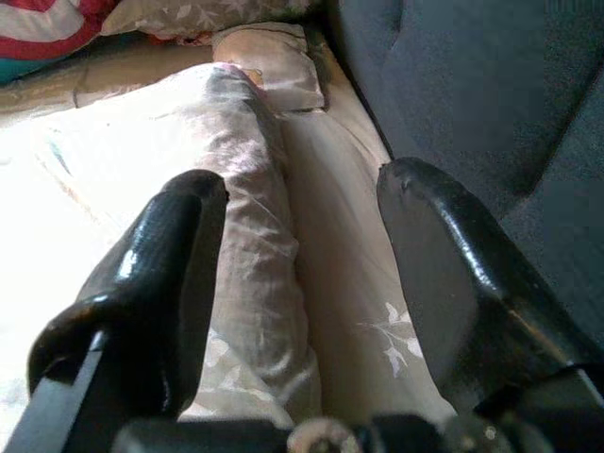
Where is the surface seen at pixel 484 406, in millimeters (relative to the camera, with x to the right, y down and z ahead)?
(29, 29, 62)

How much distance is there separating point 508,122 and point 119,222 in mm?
323

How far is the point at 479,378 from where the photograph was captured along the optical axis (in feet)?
0.202

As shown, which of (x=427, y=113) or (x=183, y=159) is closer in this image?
(x=427, y=113)

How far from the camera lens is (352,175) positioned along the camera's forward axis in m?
0.537

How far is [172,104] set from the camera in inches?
18.42

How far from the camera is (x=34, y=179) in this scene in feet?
1.439

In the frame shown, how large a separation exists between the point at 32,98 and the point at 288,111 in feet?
1.755

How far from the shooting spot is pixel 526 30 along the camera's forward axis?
0.213 m

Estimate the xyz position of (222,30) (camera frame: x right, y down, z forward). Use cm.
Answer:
(-16.0, -37.9, 75.3)

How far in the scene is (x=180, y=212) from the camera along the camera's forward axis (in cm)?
6.8

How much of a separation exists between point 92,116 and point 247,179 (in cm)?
27.9

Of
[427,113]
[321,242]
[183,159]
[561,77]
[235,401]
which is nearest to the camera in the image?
[561,77]

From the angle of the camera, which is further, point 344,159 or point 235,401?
point 344,159

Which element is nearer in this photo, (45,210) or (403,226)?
(403,226)

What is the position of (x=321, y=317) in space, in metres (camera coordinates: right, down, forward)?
(0.017, 0.093, 0.384)

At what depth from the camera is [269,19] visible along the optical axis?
0.757 m

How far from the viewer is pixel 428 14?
1.053ft

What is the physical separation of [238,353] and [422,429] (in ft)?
0.687

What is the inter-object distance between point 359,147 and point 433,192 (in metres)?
0.511

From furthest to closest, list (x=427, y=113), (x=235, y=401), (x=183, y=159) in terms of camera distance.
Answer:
(x=183, y=159), (x=427, y=113), (x=235, y=401)

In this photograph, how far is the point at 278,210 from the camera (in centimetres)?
39.2

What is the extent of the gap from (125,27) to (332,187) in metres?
0.534
